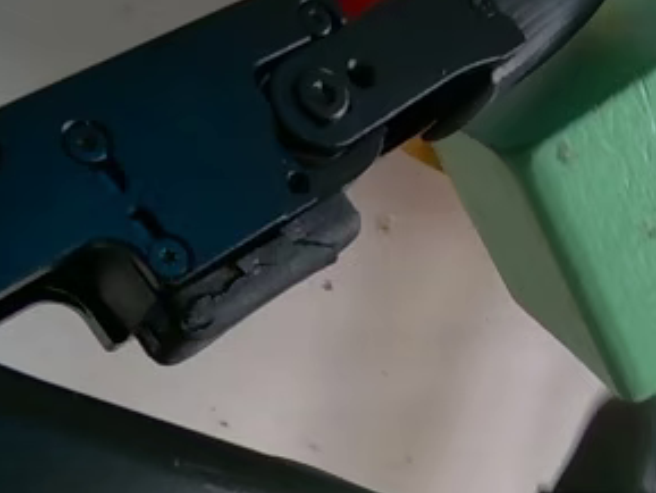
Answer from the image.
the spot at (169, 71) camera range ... 9 centimeters
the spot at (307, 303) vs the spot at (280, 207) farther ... the spot at (307, 303)
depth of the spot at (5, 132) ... 8 centimeters
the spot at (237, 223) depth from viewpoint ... 9 centimeters
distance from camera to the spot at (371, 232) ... 27 centimeters
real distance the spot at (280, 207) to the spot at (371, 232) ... 18 centimeters
